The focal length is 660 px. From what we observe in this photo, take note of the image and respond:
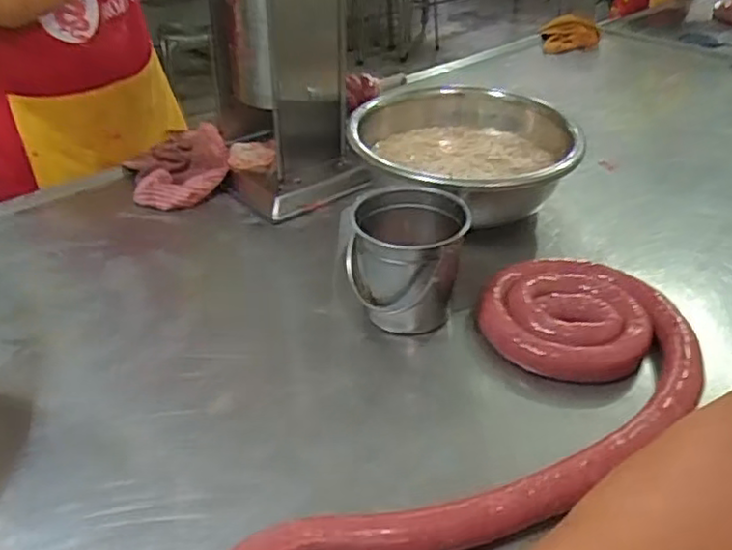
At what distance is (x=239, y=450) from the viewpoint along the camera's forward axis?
639mm

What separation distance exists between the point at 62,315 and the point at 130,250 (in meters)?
0.151

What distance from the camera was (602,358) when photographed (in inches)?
27.32

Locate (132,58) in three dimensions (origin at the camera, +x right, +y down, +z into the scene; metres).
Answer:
(-0.379, -0.355, 1.101)

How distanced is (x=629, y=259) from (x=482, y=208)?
22.0 cm

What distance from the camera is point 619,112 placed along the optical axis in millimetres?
1405

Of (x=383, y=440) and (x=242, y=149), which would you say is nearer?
(x=383, y=440)

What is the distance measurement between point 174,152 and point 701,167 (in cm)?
91.7

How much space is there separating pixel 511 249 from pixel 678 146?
56.1cm

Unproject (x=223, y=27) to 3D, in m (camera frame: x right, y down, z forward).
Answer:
(-0.193, -0.338, 0.911)

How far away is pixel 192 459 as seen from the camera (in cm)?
63.2

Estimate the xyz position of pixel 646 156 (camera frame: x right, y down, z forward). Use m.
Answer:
(0.529, -0.223, 1.202)

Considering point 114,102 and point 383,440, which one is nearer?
point 383,440

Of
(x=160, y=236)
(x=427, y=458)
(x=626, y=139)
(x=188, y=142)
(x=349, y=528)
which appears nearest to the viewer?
(x=349, y=528)

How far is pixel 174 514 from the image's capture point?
1.931ft

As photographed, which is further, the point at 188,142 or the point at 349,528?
the point at 188,142

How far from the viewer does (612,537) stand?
0.348 metres

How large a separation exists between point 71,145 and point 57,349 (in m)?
0.454

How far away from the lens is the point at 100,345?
764 mm

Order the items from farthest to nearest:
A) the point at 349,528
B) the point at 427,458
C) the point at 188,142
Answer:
the point at 188,142 → the point at 427,458 → the point at 349,528

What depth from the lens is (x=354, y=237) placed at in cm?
72.7

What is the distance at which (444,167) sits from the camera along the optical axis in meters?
1.006

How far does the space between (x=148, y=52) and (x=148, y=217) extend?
12.68 inches
